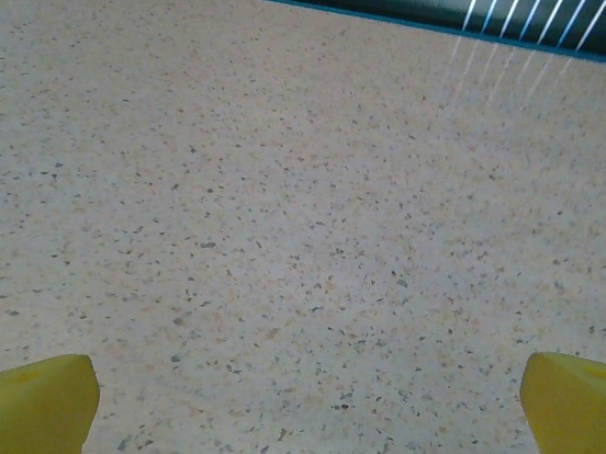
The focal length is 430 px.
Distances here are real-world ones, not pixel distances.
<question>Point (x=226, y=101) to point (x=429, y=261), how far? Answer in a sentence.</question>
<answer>The distance of point (x=226, y=101) from point (x=429, y=261) is about 17.7 cm.</answer>
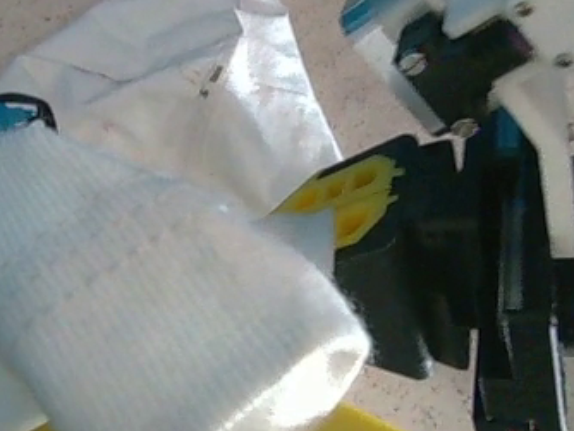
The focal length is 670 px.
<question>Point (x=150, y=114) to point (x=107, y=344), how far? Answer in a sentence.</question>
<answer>The distance of point (x=150, y=114) from point (x=107, y=344) is about 38.4 cm.</answer>
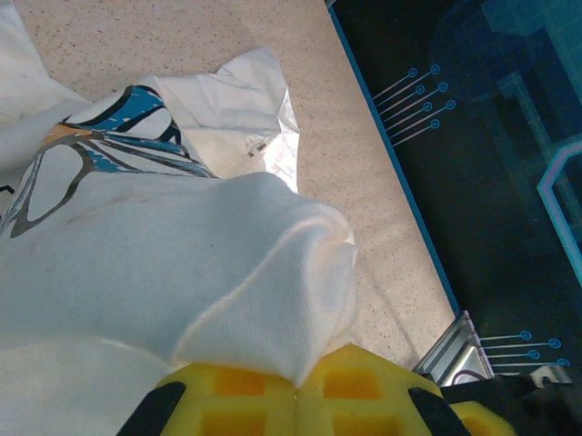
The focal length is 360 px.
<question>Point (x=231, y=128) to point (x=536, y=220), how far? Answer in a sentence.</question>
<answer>The distance of point (x=231, y=128) from point (x=536, y=220) is about 53.2 cm.</answer>
